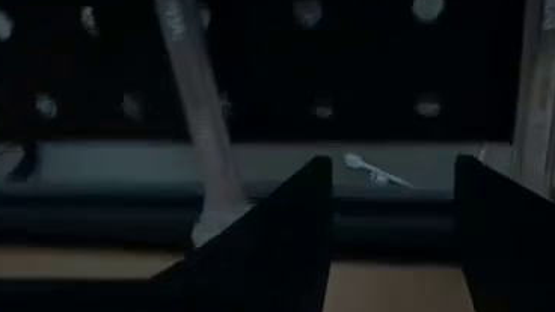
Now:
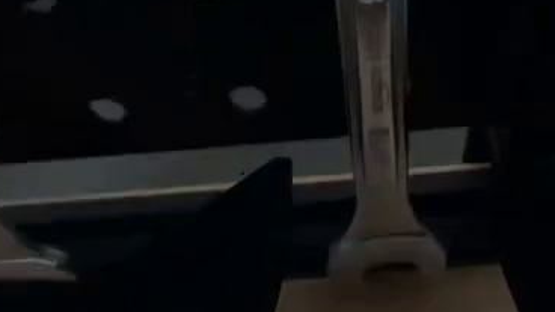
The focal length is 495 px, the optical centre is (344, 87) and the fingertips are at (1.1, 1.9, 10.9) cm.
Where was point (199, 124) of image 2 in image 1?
[386, 124]
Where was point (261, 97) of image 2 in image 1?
[440, 103]
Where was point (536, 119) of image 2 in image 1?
out of view
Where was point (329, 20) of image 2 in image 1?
[514, 42]
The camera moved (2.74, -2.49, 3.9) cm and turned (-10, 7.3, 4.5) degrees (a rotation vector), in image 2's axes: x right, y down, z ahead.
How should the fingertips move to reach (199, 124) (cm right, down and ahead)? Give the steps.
Same point in image 1: (386, 124)
Lens distortion: small
Corrected for the turn = (386, 124) rotated by (10, -7.3, -4.5) degrees = (322, 36)
Shift in x = 322 - 199 = 123 px
Pixels from centre = 322 - 344 = -22 px
Depth = (focal length * move right - pixels from centre * move ahead) / shift = (495 * 2.74 - (-22) * 3.9) / 123 = (1356.3 - (-85.8)) / 123 = 1442.1 / 123 = 11.7 cm
Right of the camera = (x - centre x) * depth / focal length = (199 - 344) * 11.7 / 495 = -3.4 cm
Down from the camera = (y - centre y) * depth / focal length = (124 - 87) * 11.7 / 495 = 0.9 cm
From the fingertips = (right, down, depth) - fingertips = (-3.4, 0.9, 11.7) - (1.1, 1.9, 10.9) = (-4.5, -1.0, 0.8) cm
Would closing now pinch that exact spot? maybe
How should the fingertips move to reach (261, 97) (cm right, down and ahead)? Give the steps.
Same point in image 1: (440, 103)
Lens distortion: small
Corrected for the turn = (440, 103) rotated by (10, -7.3, -4.5) degrees = (374, 11)
Shift in x = 374 - 261 = 113 px
Pixels from centre = 374 - 344 = 30 px
Depth = (focal length * move right - pixels from centre * move ahead) / shift = (495 * 2.74 - 30 * 3.9) / 113 = (1356.3 - 117) / 113 = 1239.3 / 113 = 11.0 cm
Right of the camera = (x - centre x) * depth / focal length = (261 - 344) * 11.0 / 495 = -1.8 cm
Down from the camera = (y - centre y) * depth / focal length = (97 - 87) * 11.0 / 495 = 0.2 cm
From the fingertips = (right, down, depth) - fingertips = (-1.8, 0.2, 11.0) - (1.1, 1.9, 10.9) = (-2.9, -1.7, 0.1) cm
Would closing now pinch that exact spot? maybe
